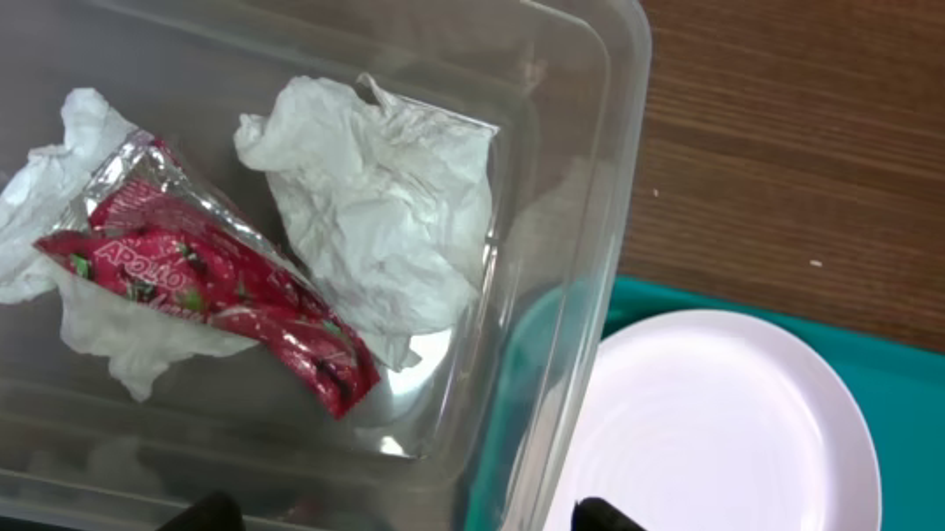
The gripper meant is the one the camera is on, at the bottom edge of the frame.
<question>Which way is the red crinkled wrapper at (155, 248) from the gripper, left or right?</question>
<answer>Left!</answer>
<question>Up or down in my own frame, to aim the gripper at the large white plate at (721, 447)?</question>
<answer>Shift down.</answer>
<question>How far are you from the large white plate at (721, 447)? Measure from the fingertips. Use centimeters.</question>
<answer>24.3 centimeters.</answer>
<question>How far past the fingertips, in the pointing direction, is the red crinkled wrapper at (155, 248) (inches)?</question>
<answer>Roughly 5.1 inches ahead of the tips.</answer>
